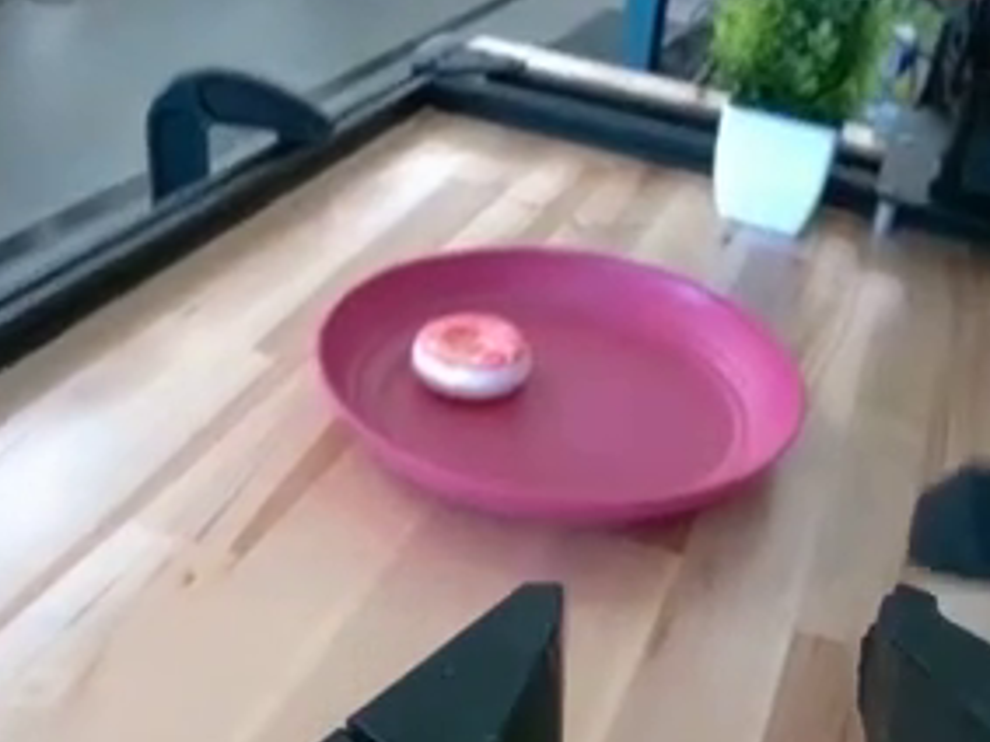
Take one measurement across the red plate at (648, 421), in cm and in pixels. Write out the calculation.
True size ~ 19.7 cm
Opposite edges: (327, 386), (802, 386)
Size in pixels = 802 - 327 = 475 px
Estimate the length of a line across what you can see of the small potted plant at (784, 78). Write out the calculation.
True size ~ 9.2 cm
Opposite edges: (713, 75), (877, 84)
Size in pixels = sqrt((877 - 713)**2 + (84 - 75)**2) = 164 px
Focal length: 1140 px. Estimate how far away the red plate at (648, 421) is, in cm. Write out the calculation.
Distance = focal length * true size / size in pixels = 1140 * 19.7 / 475 = 47.3 cm
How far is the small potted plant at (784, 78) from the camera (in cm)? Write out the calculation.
Distance = focal length * true size / size in pixels = 1140 * 9.2 / 164 = 64.0 cm
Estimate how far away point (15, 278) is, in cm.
48.2
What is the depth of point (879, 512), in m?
0.451
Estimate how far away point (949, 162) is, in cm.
70.1
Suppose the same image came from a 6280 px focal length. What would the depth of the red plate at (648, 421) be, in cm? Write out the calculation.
Distance = focal length * true size / size in pixels = 6280 * 19.7 / 475 = 260.5 cm
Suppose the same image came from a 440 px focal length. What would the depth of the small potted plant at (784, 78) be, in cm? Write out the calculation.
Distance = focal length * true size / size in pixels = 440 * 9.2 / 164 = 24.7 cm
